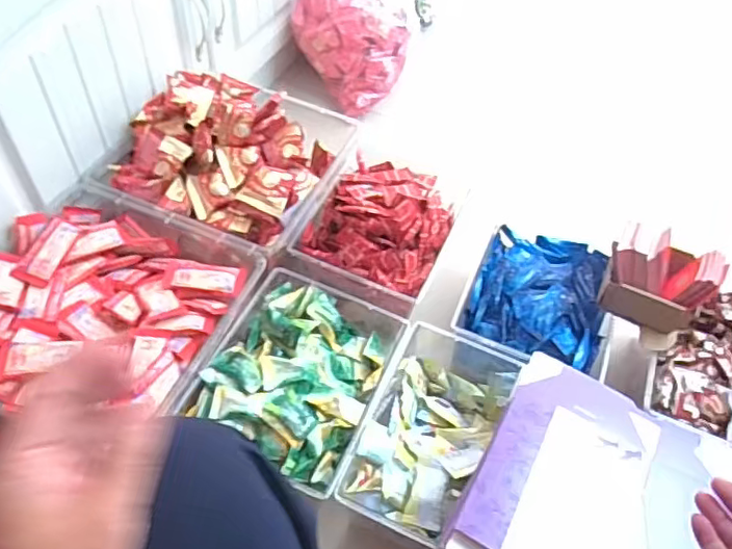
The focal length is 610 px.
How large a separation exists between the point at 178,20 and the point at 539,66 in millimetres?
1104

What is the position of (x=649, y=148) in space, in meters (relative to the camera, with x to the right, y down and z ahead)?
(0.703, -0.314, 1.503)

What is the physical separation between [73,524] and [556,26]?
182.9 centimetres

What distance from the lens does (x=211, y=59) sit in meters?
1.010

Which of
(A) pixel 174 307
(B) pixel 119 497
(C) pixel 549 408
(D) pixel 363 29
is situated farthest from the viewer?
(D) pixel 363 29

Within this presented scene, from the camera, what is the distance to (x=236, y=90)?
36.57 inches

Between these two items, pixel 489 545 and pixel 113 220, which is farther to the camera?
pixel 113 220

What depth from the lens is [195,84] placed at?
2.938 feet

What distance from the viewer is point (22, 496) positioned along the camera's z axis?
0.265 meters

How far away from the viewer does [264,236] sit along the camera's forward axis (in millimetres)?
871

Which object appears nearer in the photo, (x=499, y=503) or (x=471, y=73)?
(x=499, y=503)

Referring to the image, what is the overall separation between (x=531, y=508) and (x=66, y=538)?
443 millimetres

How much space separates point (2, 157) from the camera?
2.298ft

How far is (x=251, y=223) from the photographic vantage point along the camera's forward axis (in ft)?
2.845

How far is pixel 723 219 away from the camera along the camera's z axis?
134.0cm

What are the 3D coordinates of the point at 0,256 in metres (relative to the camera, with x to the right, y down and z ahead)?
(-0.448, -0.022, 0.742)

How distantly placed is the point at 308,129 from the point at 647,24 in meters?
1.216

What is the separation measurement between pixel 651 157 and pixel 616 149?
0.085 m

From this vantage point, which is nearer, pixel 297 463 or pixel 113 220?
pixel 297 463

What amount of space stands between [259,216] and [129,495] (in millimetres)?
596

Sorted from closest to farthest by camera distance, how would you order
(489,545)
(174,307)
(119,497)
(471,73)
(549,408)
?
(119,497), (489,545), (549,408), (174,307), (471,73)

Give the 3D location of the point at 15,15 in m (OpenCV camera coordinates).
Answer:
(-0.375, -0.277, 0.647)

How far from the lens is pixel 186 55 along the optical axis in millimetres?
945
